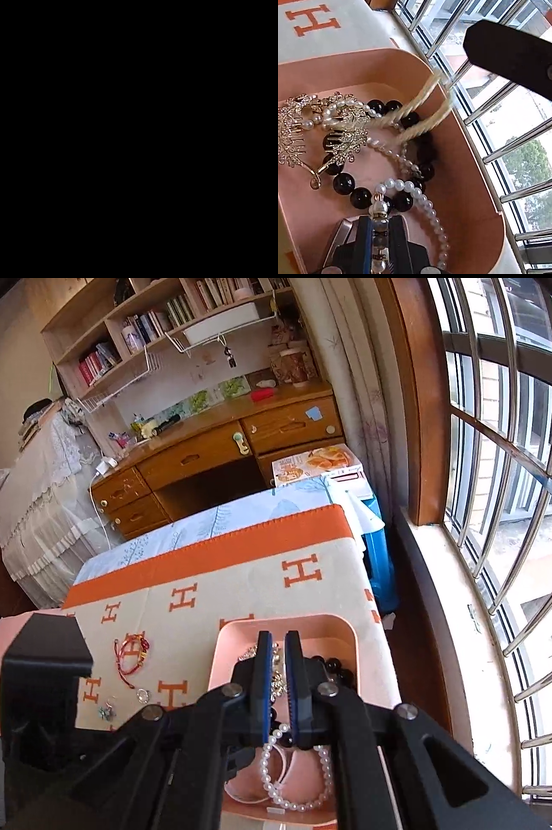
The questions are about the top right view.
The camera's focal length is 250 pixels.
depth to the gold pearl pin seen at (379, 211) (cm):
14.6
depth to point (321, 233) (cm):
15.2
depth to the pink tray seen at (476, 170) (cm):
17.3
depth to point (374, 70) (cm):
20.1
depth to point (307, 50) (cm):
21.0
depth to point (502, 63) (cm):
8.4
